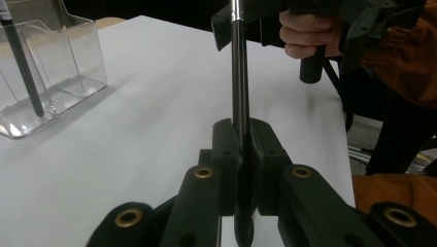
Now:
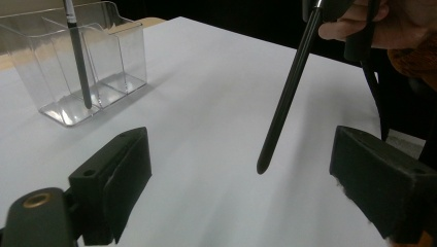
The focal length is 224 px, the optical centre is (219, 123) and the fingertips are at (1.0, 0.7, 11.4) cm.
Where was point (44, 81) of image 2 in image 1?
out of view
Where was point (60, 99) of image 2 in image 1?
[2, 110]
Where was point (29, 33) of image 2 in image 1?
out of view
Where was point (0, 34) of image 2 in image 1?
out of view
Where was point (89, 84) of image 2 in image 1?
[38, 91]
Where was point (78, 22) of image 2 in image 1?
[19, 20]
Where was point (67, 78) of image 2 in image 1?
[11, 86]
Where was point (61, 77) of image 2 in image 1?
[3, 85]
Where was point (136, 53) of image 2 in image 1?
[91, 53]
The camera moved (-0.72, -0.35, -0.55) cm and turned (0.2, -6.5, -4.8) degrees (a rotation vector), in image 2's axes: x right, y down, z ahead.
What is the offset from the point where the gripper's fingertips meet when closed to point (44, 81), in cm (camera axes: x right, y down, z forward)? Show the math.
Same point in image 1: out of view, so can't triangulate
Depth ≈ 20.6 cm
Right of the camera = (x − centre x) × depth / focal length = (44 − 219) × 20.6 / 224 = -16.1 cm
Down from the camera = (y − centre y) × depth / focal length = (81 − 123) × 20.6 / 224 = -3.9 cm
From the fingertips = (right, down, depth) − fingertips = (-16.1, -3.9, 20.6) − (1.0, 0.7, 11.4) = (-17.1, -4.6, 9.2) cm
Between the fingers? no
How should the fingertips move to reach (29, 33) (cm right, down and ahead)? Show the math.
Same point in image 1: out of view, so can't triangulate
Depth ≈ 21.8 cm
Right of the camera ≈ -18.6 cm
Down from the camera ≈ -8.9 cm
From the fingertips = (right, down, depth) − fingertips = (-18.6, -8.9, 21.8) − (1.0, 0.7, 11.4) = (-19.6, -9.6, 10.4) cm
Between the fingers? no
